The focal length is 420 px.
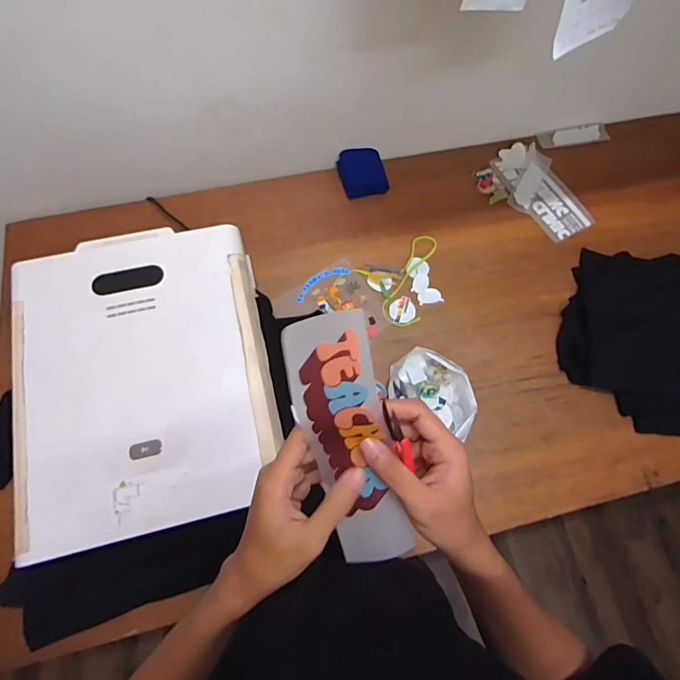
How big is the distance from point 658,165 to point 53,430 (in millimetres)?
1524

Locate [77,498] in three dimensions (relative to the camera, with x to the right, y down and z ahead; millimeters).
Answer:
(-394, 238, 633)

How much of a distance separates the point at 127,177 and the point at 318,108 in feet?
1.571

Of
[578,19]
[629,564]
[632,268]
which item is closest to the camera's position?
[578,19]

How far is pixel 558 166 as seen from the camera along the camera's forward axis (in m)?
1.129

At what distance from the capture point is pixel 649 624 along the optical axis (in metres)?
1.434

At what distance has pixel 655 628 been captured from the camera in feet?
4.689

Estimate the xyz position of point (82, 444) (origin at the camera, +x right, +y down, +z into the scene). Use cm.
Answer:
(-40.0, 16.2, 65.4)

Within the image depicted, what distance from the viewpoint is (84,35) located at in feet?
2.269

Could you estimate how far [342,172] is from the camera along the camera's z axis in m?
1.067

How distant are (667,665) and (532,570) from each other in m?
0.479

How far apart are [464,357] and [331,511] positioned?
67.0 cm

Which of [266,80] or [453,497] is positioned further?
[266,80]

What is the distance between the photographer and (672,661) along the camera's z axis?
139.4 centimetres

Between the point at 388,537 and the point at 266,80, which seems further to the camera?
the point at 266,80

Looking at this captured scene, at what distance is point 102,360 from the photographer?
693mm

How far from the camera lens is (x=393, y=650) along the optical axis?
0.403 m

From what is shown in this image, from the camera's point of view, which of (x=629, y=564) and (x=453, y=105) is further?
(x=629, y=564)

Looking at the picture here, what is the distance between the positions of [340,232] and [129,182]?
0.518m

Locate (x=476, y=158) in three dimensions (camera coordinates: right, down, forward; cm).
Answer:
(36.1, -47.9, 111.4)

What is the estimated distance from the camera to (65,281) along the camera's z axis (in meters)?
0.741

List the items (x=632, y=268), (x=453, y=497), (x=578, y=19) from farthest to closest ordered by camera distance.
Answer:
(x=632, y=268)
(x=578, y=19)
(x=453, y=497)

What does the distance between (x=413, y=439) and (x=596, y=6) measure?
57.5cm
